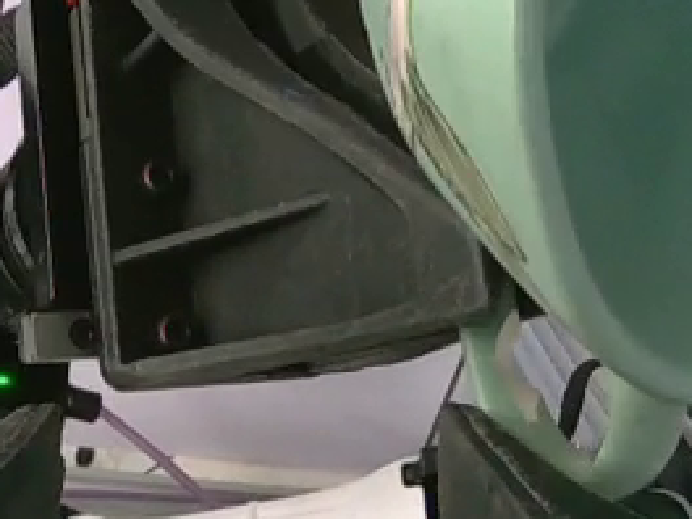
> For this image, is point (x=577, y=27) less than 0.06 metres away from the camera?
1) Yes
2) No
2
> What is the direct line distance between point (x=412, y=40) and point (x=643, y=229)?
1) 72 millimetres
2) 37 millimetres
2
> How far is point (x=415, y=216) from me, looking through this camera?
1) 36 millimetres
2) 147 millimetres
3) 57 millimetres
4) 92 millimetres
2
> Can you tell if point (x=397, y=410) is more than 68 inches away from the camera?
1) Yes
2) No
2
